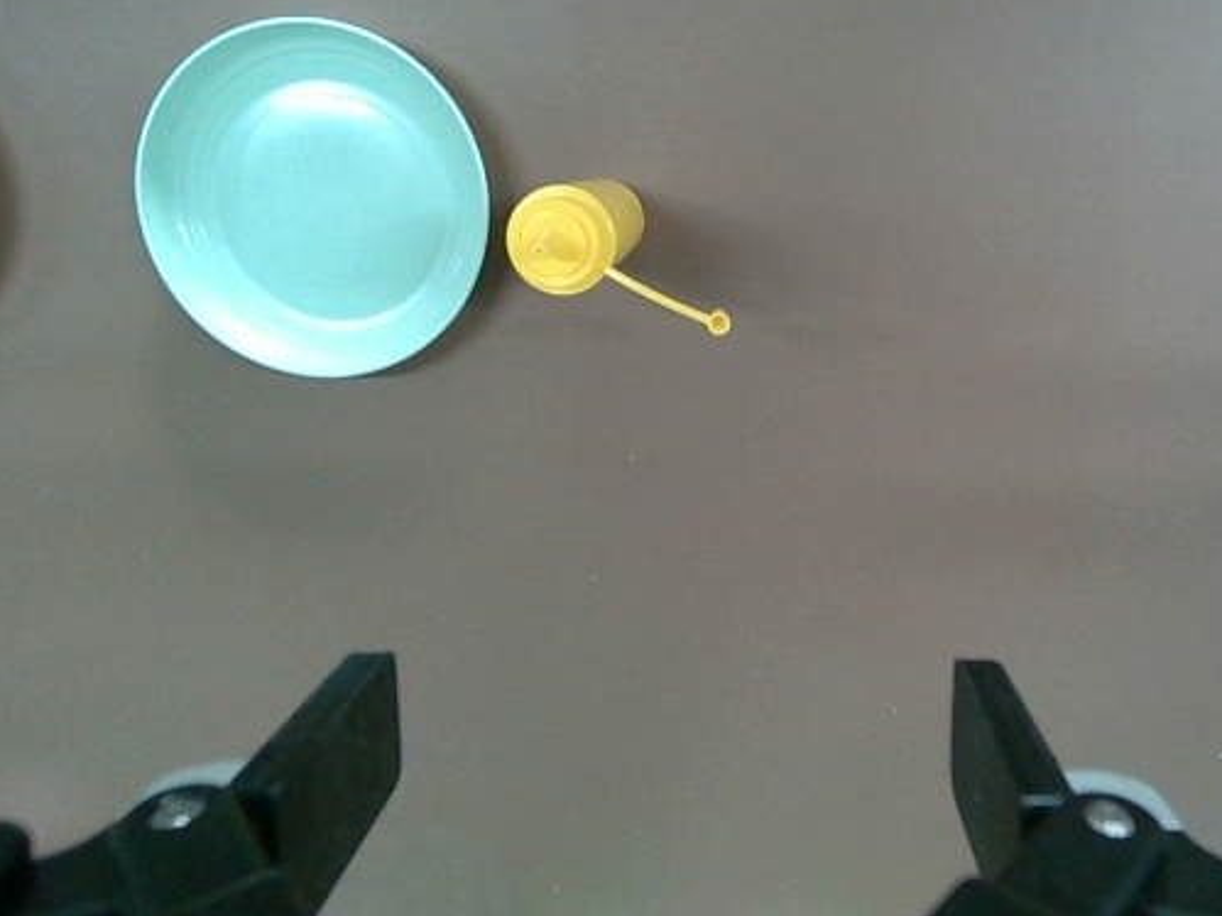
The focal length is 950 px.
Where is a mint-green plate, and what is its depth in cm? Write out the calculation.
Position in the image: (312, 189)
Edges: (312, 20), (312, 375)
Size in the image = 375 - 20 = 355 px
Physical size ≈ 19.7 cm
Depth = focal length * physical size / size in the image = 950 * 19.7 / 355 = 52.7 cm
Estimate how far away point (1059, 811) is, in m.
0.107
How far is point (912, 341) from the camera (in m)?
0.557
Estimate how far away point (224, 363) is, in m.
0.569
